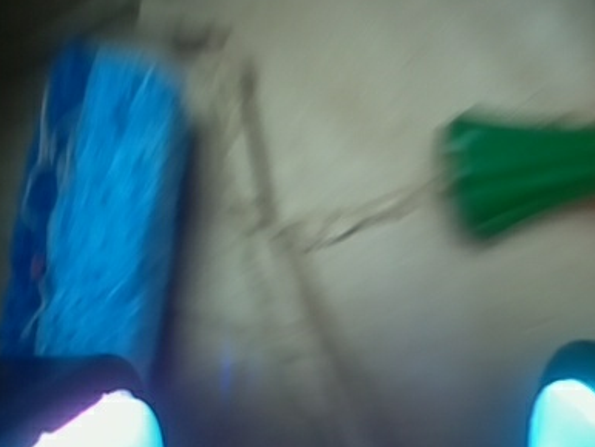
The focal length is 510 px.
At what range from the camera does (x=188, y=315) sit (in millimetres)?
102

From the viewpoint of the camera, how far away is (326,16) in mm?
108

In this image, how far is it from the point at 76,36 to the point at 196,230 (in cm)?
5.2

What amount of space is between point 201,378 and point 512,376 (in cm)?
6.0

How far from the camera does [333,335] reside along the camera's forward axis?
10.0 cm

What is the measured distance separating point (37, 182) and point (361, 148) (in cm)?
5.9

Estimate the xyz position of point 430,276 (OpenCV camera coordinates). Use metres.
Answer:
(0.026, 0.011, 0.099)

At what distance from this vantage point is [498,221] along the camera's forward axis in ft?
0.288

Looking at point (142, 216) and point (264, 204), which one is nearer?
point (142, 216)

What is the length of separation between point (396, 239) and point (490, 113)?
32 millimetres

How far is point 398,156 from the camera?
103mm

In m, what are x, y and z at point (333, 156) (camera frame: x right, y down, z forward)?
(0.007, -0.014, 0.105)

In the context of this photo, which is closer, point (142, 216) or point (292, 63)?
point (142, 216)

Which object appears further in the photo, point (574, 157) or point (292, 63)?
point (292, 63)

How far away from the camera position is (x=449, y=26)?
0.104 m

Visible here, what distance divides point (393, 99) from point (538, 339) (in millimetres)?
56

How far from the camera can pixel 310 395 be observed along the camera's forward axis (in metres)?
0.098

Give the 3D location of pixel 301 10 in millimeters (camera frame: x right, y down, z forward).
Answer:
(1, -46, 109)

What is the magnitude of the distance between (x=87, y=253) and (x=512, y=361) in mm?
78

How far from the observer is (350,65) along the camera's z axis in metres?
0.106

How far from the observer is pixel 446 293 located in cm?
9.9
